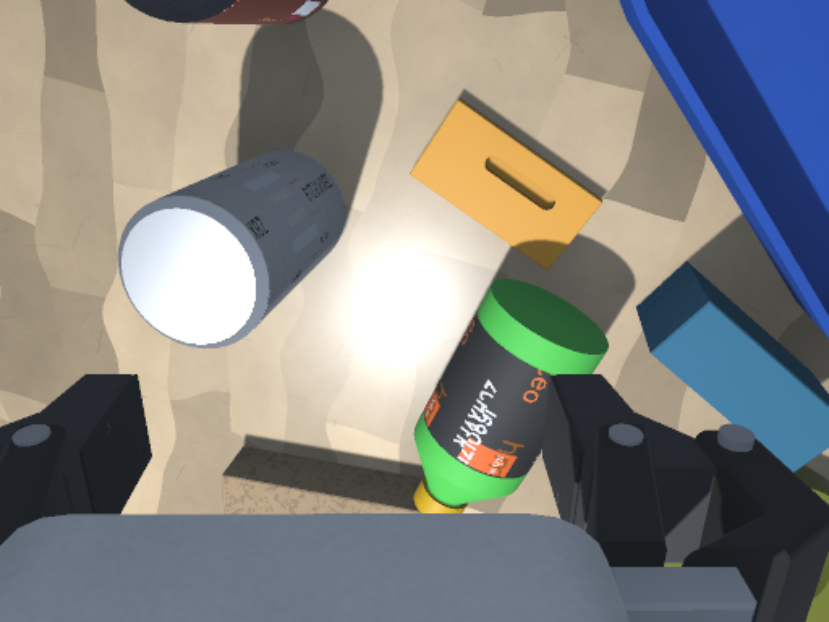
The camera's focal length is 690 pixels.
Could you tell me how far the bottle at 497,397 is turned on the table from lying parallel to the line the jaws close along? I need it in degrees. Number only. 66
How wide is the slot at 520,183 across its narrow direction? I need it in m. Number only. 0.009
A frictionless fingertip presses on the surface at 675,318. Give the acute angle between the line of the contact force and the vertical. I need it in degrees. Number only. 89
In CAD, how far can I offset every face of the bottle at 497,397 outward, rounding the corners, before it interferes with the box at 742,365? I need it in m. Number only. 0.018
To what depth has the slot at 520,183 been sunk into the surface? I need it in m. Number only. 0.006
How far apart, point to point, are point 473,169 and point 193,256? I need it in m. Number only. 0.152
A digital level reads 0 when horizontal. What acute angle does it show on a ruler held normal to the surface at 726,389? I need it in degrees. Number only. 90
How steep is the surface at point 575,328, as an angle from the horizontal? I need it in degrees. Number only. 90
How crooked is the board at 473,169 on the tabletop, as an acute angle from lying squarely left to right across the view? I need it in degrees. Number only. 33
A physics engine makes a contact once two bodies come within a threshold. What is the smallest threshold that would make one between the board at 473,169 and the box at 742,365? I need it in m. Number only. 0.052
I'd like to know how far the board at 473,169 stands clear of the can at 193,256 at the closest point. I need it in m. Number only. 0.040
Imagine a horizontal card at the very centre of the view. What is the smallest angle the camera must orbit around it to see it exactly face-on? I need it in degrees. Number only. 24
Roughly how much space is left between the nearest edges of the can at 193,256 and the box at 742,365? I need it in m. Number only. 0.166
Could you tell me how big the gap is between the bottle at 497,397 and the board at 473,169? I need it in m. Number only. 0.013
